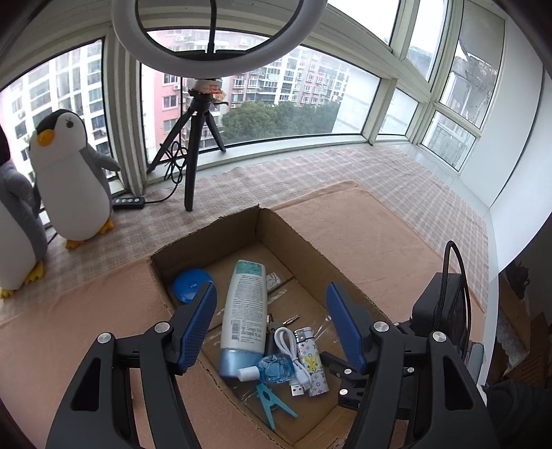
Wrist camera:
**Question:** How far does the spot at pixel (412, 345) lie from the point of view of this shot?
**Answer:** The range from the camera to the spot at pixel (412, 345) is 6.3 cm.

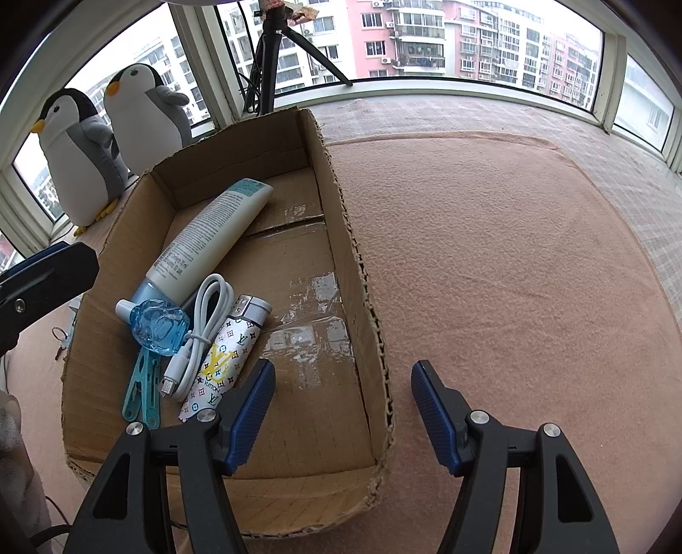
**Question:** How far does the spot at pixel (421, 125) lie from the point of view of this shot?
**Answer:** The range from the camera to the spot at pixel (421, 125) is 26.8 cm.

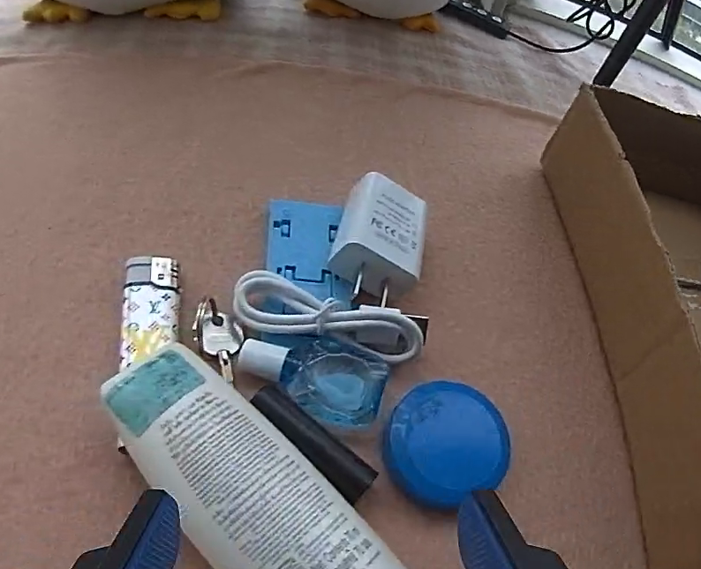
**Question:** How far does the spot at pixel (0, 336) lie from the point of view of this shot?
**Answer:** The range from the camera to the spot at pixel (0, 336) is 18.6 cm.

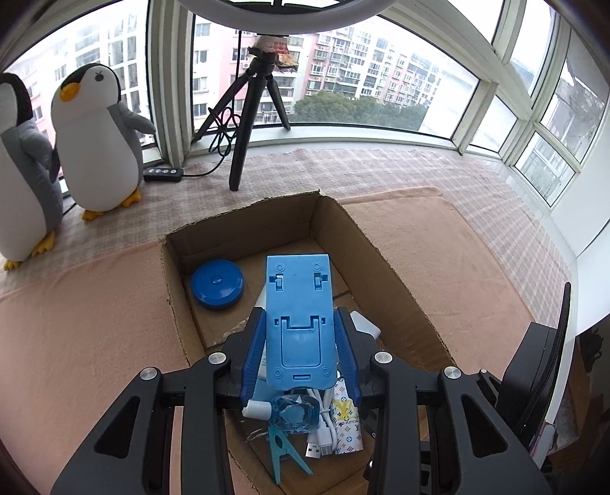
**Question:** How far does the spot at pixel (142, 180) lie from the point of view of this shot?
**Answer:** The range from the camera to the spot at pixel (142, 180) is 29.4 cm.

